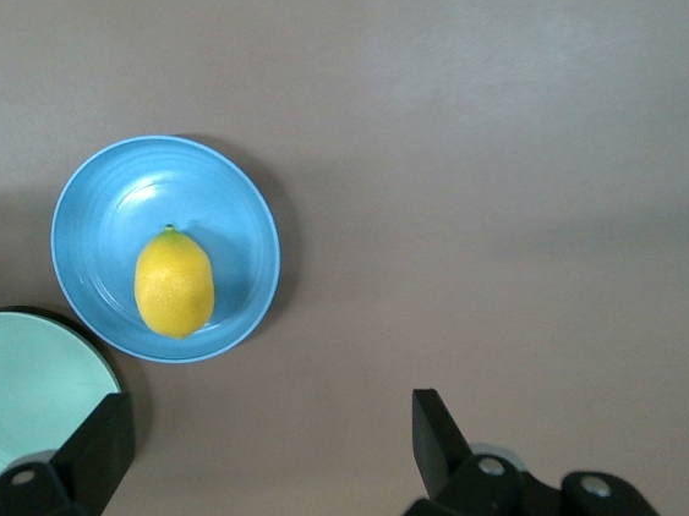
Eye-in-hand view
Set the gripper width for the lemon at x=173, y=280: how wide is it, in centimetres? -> 5.9 cm
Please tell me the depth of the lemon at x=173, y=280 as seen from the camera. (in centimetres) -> 36.1 cm
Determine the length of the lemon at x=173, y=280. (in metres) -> 0.087 m
